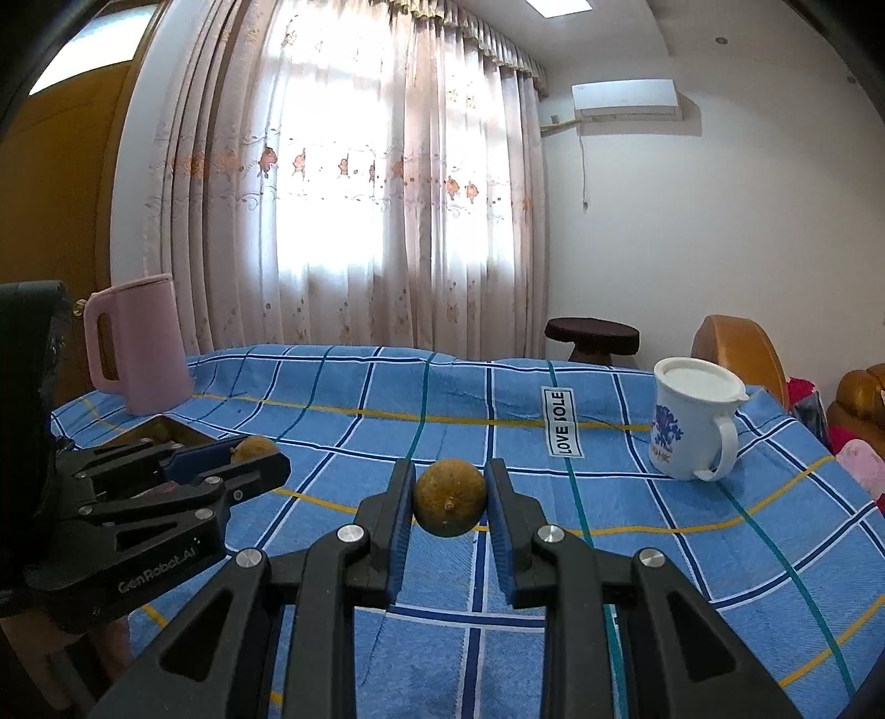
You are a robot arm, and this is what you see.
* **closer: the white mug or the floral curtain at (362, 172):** The white mug
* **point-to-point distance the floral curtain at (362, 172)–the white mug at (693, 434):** 144.4 centimeters
